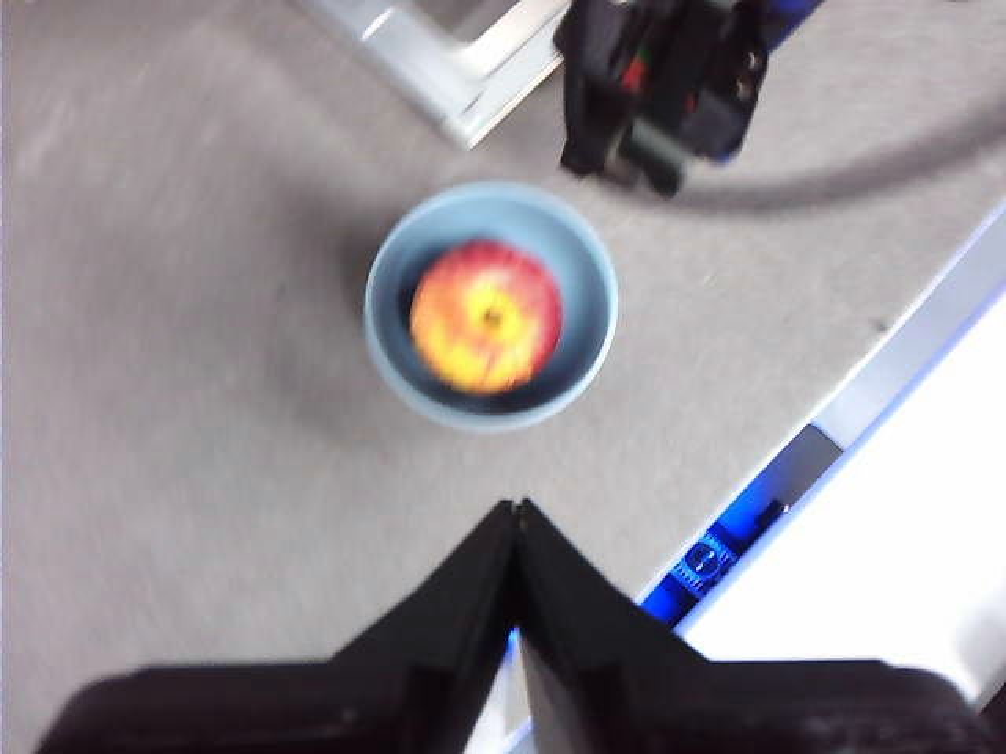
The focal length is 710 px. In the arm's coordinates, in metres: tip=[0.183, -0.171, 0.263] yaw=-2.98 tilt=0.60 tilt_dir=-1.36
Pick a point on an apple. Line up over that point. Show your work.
Apple: pixel (488, 305)
Spot straight below the gripper: (534, 551)
Offset right in the picture ≈ -0.020 m
Offset up in the picture ≈ 0.112 m
Picture right, in the arm's axes = (cos(yaw), sin(yaw)) = (cos(-2.98), sin(-2.98)) = (-0.987, -0.161)
Picture up, in the arm's axes = (-sin(yaw), cos(yaw)) = (0.161, -0.987)
Move = offset right × picture right + offset up × picture up = -0.020 × (-0.987, -0.161) + 0.112 × (0.161, -0.987) = (0.038, -0.107) m
Goal = tip + move = (0.183, -0.171) + (0.038, -0.107) = (0.221, -0.278) m
Distance to move = √(0.038² + (-0.107)²) = 0.114 m
Lined up before the move (within 0.02 m)? 0.114 ≥ 0.02, so no
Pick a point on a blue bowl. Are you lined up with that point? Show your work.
Blue bowl: pixel (511, 212)
Spot straight below the gripper: (534, 551)
Offset right in the picture ≈ -0.010 m
Offset up in the picture ≈ 0.168 m
Picture right, in the arm's axes = (cos(yaw), sin(yaw)) = (cos(-2.98), sin(-2.98)) = (-0.987, -0.161)
Picture up, in the arm's axes = (-sin(yaw), cos(yaw)) = (0.161, -0.987)
Move = offset right × picture right + offset up × picture up = -0.010 × (-0.987, -0.161) + 0.168 × (0.161, -0.987) = (0.037, -0.164) m
Goal = tip + move = (0.183, -0.171) + (0.037, -0.164) = (0.220, -0.335) m
Distance to move = √(0.037² + (-0.164)²) = 0.168 m
Lined up (within 0.02 m)? 0.168 ≥ 0.02, so no
